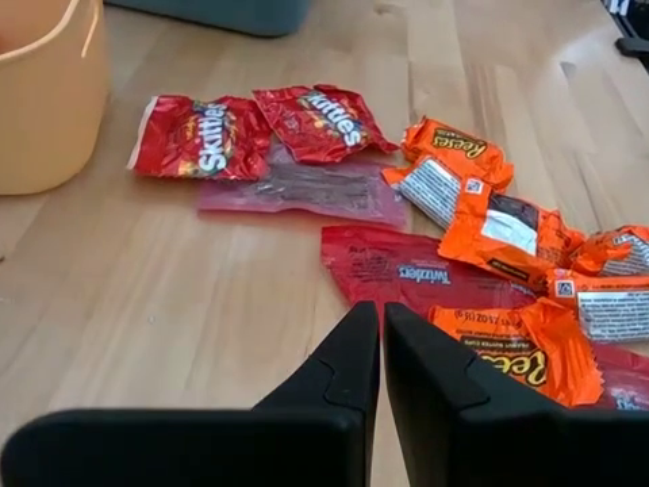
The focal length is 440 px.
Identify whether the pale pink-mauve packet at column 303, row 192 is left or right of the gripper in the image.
Left
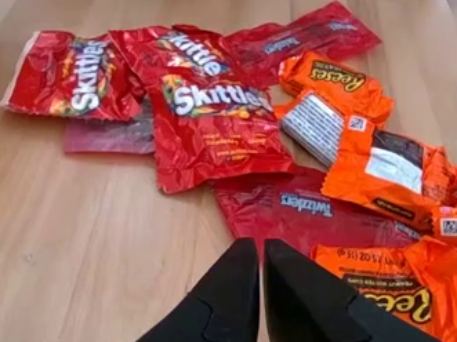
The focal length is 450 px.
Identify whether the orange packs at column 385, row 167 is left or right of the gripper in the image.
Right
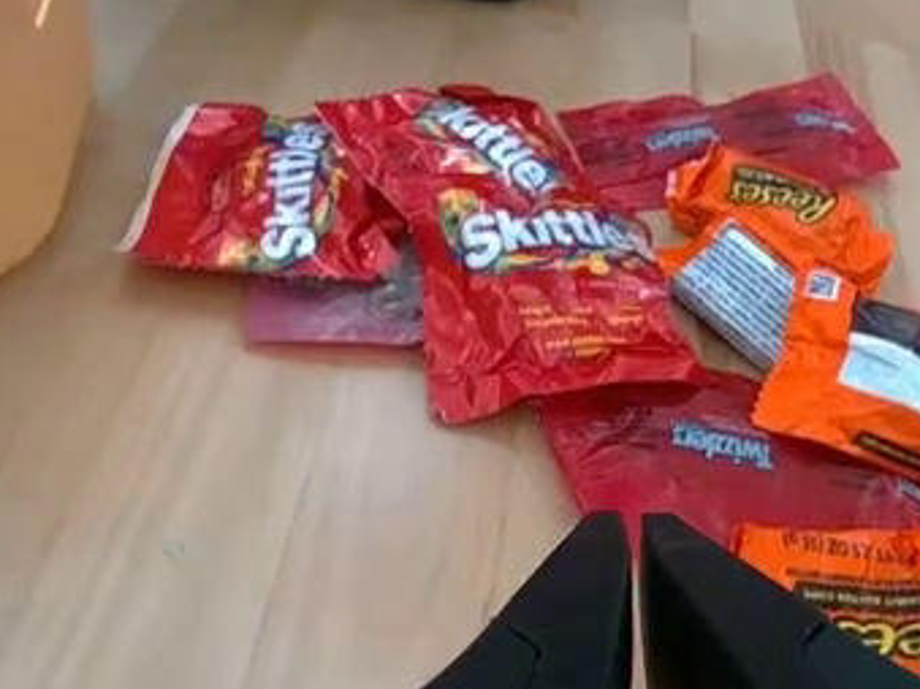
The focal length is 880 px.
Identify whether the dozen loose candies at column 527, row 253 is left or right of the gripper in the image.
Left
